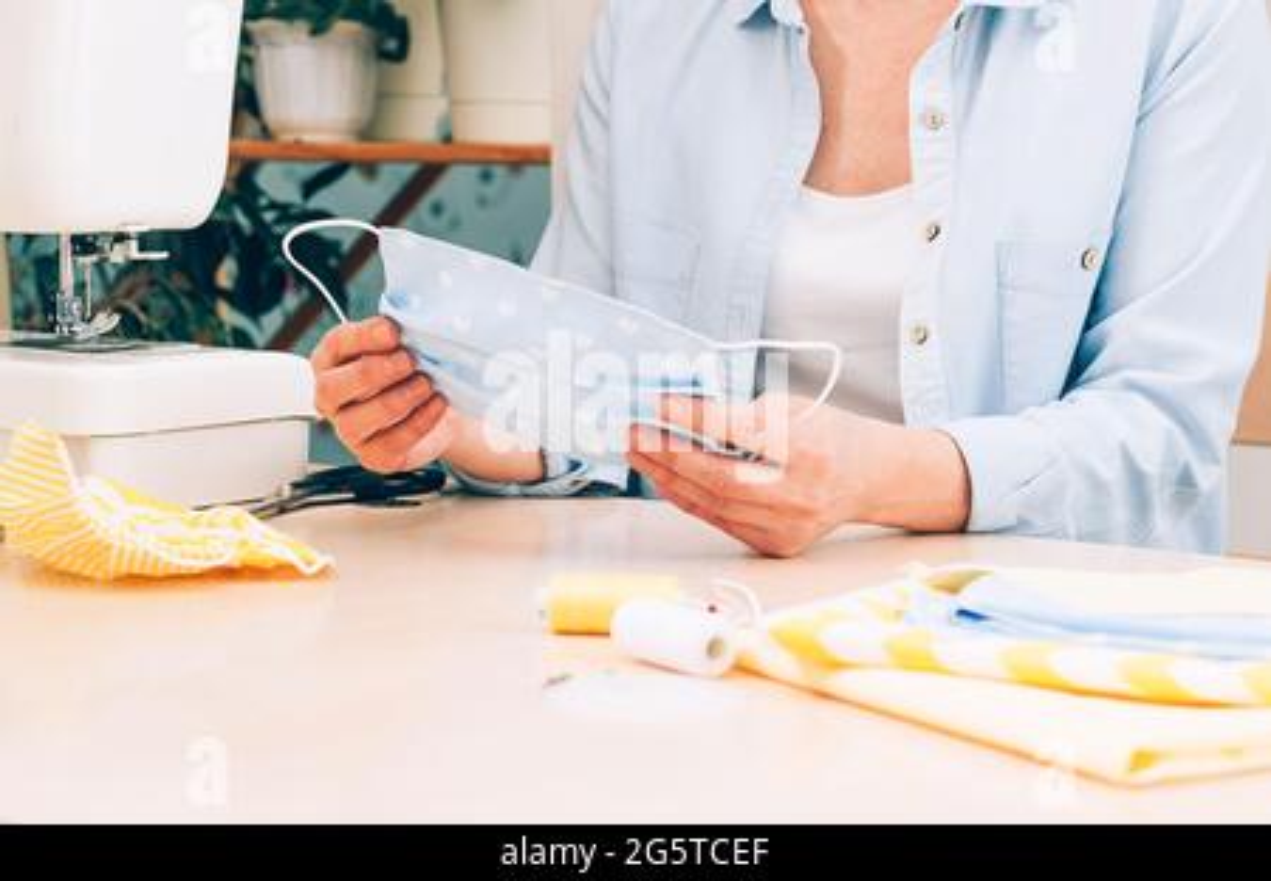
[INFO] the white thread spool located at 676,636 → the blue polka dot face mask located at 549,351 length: 0.25 m.
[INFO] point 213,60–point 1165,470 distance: 0.59 m.
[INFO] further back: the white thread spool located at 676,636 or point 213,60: Point 213,60.
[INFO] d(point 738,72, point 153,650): 0.73 m.
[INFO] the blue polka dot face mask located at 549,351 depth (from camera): 1.47 m.
